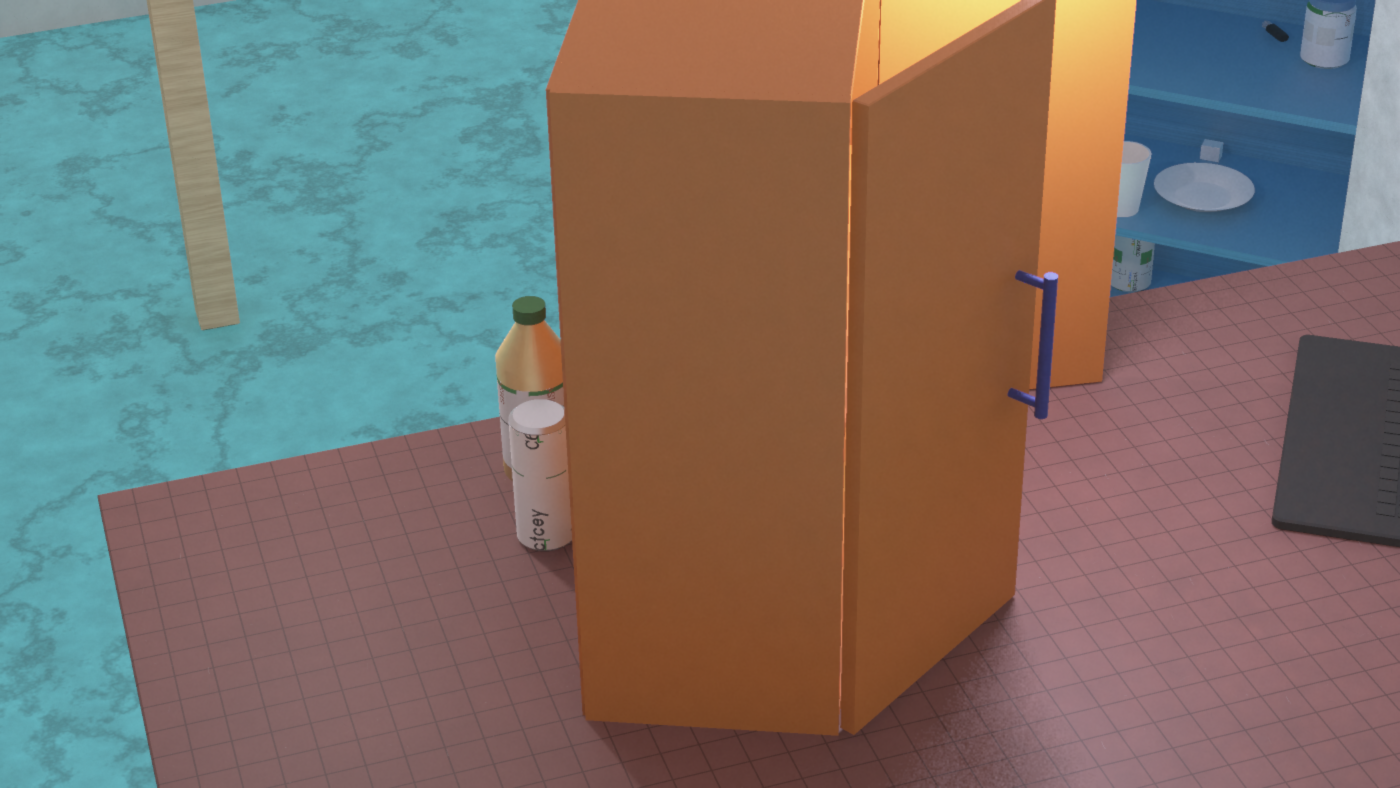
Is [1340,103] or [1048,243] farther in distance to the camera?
[1340,103]

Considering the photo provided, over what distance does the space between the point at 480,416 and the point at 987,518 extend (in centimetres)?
183.1

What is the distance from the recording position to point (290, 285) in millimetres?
4072

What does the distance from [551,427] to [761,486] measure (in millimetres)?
323

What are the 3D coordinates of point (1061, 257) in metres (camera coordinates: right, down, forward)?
(0.342, -0.129, 2.281)

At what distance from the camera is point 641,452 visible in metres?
1.815

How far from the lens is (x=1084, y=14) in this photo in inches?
84.39

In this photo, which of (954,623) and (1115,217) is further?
(1115,217)

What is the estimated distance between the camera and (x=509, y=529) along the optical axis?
7.182 feet

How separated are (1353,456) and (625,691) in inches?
29.53

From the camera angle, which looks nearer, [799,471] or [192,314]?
[799,471]

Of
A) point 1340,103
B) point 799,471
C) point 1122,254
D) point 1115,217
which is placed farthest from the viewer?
point 1122,254

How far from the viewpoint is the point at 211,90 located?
469.1 centimetres

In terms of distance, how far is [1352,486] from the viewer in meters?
2.201

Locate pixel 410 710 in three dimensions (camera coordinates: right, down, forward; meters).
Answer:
(-0.238, 0.260, 1.985)

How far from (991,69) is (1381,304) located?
0.899 m

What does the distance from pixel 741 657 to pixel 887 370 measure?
0.284 m

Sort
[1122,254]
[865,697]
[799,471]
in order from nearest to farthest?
[799,471], [865,697], [1122,254]

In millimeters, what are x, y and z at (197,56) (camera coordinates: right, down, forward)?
(-770, -517, 3698)

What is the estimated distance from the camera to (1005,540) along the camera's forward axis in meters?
2.039

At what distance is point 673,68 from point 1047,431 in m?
0.759

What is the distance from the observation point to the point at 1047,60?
1804 millimetres

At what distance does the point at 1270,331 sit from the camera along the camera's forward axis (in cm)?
244.5
